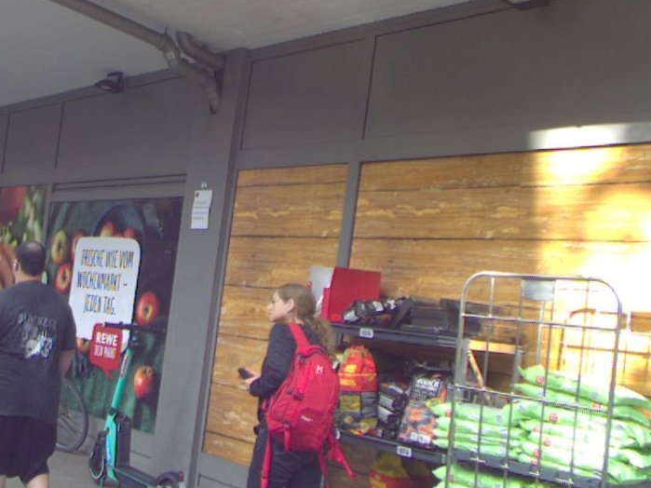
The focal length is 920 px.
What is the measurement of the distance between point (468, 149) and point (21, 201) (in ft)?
18.5

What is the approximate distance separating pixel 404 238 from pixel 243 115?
189 centimetres

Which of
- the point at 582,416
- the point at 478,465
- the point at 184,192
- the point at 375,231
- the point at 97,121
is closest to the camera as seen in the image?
the point at 582,416

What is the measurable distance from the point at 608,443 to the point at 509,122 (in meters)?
2.09

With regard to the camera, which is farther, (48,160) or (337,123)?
(48,160)

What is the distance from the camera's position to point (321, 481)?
451 centimetres

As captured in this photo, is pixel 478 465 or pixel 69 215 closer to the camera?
pixel 478 465

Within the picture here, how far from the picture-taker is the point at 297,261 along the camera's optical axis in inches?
262

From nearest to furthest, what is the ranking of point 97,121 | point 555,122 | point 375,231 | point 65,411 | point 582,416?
point 582,416
point 65,411
point 555,122
point 375,231
point 97,121

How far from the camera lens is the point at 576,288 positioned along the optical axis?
5.16 meters

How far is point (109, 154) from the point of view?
8.50 m

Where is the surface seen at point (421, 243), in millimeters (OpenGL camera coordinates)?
(563, -4, -5950)

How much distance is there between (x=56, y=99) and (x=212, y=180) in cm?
303

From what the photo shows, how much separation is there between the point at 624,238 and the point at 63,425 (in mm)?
3104

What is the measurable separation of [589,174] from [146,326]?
3.89 m

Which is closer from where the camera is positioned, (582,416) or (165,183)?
(582,416)

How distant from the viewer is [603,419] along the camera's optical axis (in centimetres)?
423

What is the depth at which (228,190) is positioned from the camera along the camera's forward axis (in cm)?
714

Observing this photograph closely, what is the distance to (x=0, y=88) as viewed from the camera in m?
9.43

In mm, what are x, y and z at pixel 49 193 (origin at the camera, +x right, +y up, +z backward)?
(-2824, 525, -9189)

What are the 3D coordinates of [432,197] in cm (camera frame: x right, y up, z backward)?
(63, 27, -595)

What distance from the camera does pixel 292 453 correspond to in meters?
4.38

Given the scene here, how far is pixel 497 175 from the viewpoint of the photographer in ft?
18.6
